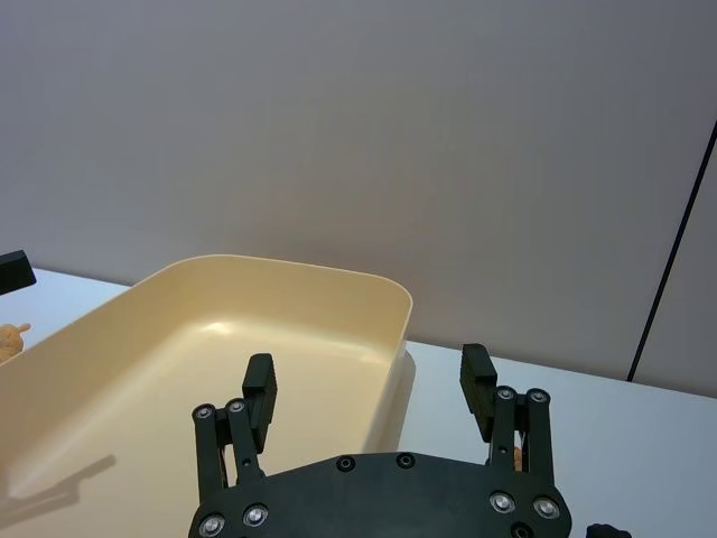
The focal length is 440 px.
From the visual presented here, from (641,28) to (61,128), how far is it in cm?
55.4

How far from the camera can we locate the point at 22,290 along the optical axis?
0.54m

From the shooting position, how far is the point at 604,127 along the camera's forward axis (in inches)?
13.12

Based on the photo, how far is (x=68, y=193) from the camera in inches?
20.57

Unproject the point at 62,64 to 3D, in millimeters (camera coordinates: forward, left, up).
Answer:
(447, 302, 210)

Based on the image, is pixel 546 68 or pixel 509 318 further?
pixel 509 318

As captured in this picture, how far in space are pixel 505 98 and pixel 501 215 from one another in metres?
0.10

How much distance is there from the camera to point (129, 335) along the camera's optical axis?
15.35 inches

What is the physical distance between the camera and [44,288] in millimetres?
549

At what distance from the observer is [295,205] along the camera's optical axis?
44.2cm

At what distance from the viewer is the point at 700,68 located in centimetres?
30.1

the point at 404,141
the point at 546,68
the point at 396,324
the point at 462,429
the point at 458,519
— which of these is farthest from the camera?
the point at 396,324

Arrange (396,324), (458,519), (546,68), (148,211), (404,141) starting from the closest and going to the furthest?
(458,519) → (546,68) → (404,141) → (396,324) → (148,211)

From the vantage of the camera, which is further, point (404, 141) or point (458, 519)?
point (404, 141)

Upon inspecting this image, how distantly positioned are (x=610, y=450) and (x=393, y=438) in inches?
6.73

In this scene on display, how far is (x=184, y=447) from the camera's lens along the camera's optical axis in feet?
1.10

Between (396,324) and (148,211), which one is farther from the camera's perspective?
(148,211)

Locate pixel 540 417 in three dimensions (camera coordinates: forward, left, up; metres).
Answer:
(0.143, -0.060, -0.048)

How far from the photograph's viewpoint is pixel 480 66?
0.34 metres

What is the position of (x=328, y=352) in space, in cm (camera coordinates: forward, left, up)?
(43.9, 2.8, -8.2)

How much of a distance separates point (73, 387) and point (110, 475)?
7.8 cm

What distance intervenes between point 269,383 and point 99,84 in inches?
16.97

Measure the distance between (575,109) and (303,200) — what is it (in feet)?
0.82
